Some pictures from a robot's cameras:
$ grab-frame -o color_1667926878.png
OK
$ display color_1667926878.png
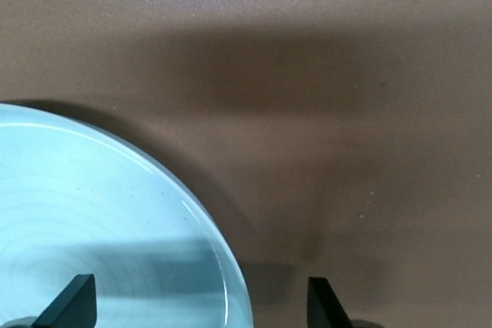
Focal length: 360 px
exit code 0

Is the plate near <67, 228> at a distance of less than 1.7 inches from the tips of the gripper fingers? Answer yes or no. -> No.
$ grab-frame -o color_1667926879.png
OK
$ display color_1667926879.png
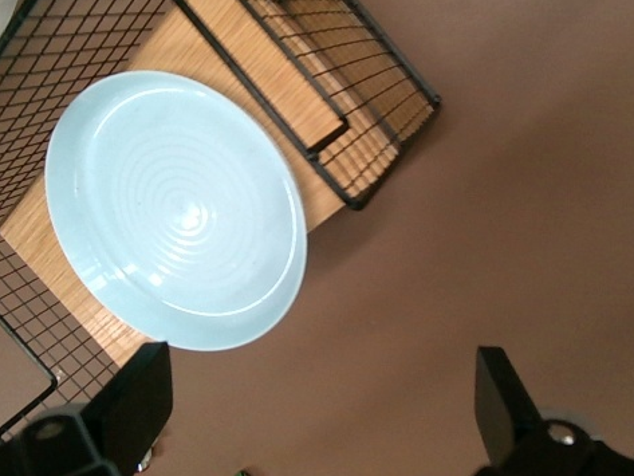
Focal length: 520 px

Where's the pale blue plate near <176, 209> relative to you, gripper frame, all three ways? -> Left: 4.0 inches, up: 0.6 inches, forward: 6.2 inches.
